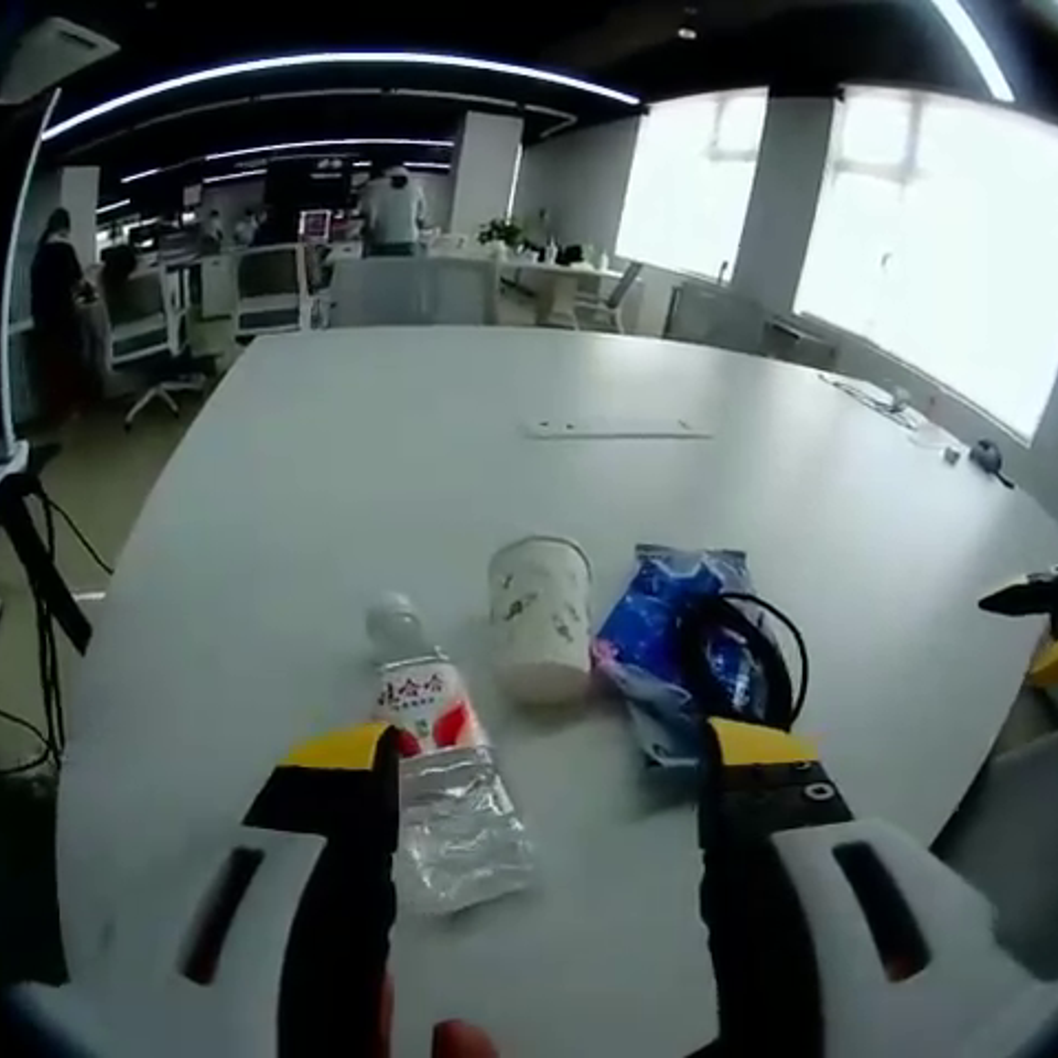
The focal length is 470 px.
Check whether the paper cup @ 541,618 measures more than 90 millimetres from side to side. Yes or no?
no
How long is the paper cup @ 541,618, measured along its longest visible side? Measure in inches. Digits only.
3.9
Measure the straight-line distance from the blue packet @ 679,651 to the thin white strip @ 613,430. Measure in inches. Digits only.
16.1
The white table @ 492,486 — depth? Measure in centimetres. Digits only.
45.2
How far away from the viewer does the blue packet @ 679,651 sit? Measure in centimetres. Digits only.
25.3
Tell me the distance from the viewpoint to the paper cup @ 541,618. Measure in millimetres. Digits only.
242
